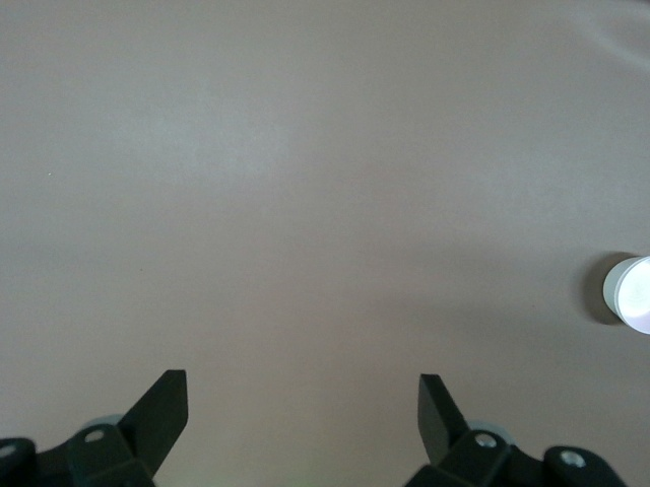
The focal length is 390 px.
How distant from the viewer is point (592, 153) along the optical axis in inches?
23.46

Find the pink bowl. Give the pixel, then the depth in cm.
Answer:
(631,294), 59.4 cm

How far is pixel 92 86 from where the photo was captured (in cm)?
60.4

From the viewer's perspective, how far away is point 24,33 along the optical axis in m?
0.597

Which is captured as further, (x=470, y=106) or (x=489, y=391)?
(x=489, y=391)

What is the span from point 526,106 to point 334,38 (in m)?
0.307

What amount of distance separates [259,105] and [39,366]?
0.574 m

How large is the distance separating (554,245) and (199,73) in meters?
0.610

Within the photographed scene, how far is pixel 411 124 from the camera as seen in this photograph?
59.8 centimetres

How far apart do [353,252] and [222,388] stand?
316mm

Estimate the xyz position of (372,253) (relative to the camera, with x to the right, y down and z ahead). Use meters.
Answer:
(0.069, 0.008, 0.623)

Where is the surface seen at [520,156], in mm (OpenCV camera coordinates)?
(295, -140, 599)

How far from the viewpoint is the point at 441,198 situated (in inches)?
24.01

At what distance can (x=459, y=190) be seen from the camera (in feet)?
1.995

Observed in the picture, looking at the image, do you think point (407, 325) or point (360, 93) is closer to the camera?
point (360, 93)

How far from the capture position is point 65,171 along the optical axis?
621 millimetres

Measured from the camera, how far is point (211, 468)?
675mm
